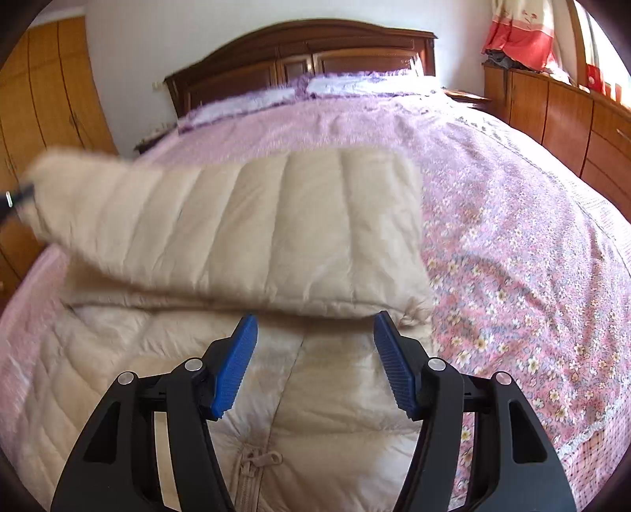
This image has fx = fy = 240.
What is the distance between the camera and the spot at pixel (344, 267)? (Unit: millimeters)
approximately 138mm

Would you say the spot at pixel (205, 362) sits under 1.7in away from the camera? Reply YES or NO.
NO

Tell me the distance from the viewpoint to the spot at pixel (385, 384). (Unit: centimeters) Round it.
approximately 11cm

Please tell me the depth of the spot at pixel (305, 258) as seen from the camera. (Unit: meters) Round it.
approximately 0.14m

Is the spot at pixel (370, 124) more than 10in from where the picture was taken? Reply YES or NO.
YES

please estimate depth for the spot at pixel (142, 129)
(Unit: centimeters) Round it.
approximately 164cm

